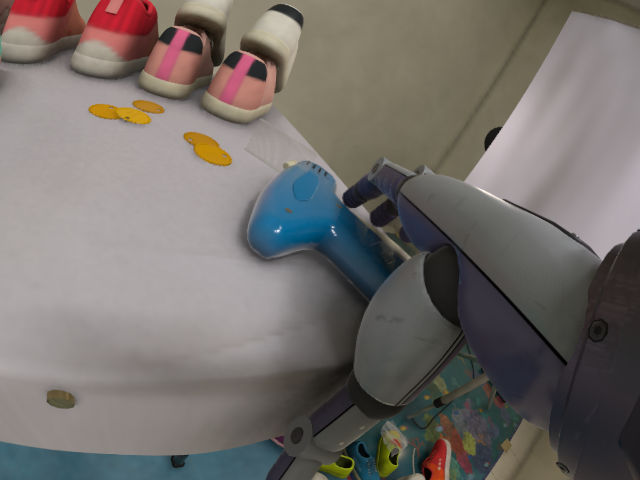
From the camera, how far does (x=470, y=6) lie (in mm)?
1320

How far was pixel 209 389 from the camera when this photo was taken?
0.277 ft

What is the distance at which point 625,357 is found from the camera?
26mm

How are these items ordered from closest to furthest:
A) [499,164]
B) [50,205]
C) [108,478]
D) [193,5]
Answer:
[50,205], [193,5], [108,478], [499,164]

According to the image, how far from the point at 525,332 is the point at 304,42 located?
1.492 metres

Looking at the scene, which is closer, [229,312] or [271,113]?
[229,312]

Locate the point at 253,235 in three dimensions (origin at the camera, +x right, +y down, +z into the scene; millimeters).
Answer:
(-29, -2, 135)

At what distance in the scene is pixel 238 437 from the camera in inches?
4.74

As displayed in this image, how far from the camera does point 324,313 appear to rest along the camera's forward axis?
135 millimetres

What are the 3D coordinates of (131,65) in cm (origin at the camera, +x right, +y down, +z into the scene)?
(-19.6, -18.1, 24.5)

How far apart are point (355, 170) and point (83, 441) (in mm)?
1889

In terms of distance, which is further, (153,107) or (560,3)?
(560,3)

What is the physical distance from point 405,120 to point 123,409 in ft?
6.376

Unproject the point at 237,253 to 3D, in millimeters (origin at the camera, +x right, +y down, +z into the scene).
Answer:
(-37, 6, 136)

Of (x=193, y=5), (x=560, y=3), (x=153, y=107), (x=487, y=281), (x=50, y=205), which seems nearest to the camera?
(x=487, y=281)

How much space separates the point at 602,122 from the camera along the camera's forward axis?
446 millimetres

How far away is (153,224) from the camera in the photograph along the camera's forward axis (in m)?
0.120

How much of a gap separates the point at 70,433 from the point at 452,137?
2345 millimetres

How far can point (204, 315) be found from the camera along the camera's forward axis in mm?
100

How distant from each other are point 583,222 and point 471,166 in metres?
1.595

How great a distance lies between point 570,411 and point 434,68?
1.957 metres

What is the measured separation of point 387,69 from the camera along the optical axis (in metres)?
1.468

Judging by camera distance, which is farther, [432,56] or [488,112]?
[488,112]
